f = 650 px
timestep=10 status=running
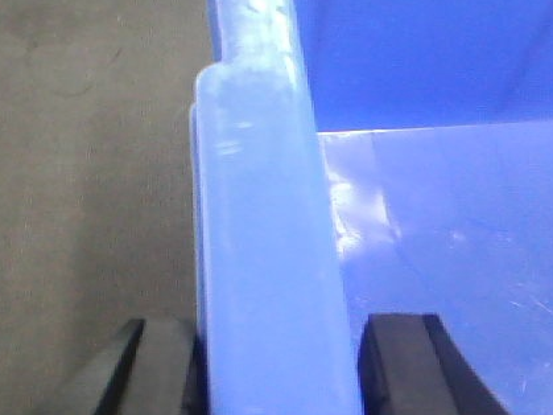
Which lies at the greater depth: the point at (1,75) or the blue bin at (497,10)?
The point at (1,75)
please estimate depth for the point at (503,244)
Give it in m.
Around 0.305 metres
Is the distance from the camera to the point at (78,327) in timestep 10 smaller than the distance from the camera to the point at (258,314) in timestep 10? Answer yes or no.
No
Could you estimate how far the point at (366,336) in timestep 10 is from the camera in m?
Around 0.101 metres
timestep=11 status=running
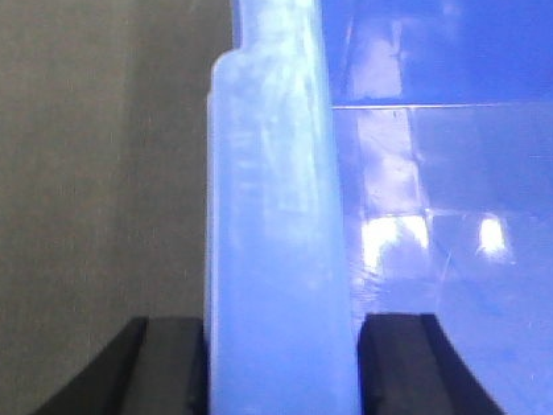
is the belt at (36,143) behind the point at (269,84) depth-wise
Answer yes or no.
Yes
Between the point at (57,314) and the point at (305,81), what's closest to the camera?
The point at (305,81)
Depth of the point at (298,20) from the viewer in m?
Around 0.122 metres
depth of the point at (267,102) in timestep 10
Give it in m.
Around 0.114 metres
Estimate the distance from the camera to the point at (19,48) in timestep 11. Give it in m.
Around 0.499 metres
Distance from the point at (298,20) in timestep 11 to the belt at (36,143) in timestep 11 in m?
Around 0.382 metres
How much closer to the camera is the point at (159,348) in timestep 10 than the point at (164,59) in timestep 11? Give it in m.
0.390 metres
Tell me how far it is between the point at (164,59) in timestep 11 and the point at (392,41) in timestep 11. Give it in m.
Around 0.246 metres
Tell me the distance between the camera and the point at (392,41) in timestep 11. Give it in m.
Around 0.286 metres
